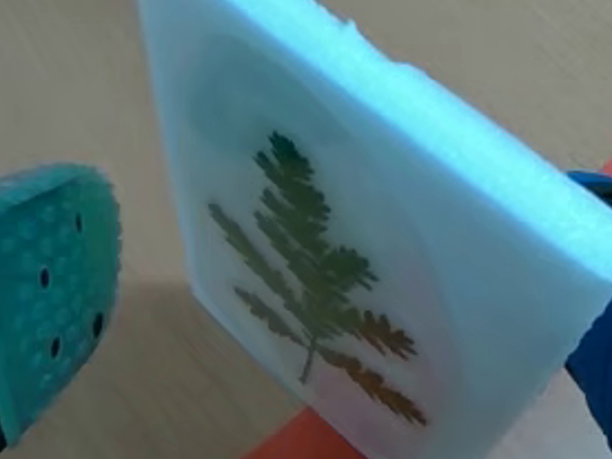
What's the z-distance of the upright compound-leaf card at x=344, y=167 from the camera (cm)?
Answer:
about 8.6 centimeters
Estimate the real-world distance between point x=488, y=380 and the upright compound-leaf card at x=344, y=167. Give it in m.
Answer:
about 0.031 meters
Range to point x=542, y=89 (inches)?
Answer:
about 7.5 inches
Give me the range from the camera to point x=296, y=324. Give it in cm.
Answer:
about 13.1 centimeters
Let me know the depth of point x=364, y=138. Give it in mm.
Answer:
about 80 millimeters
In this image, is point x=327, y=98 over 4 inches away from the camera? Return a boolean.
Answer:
false
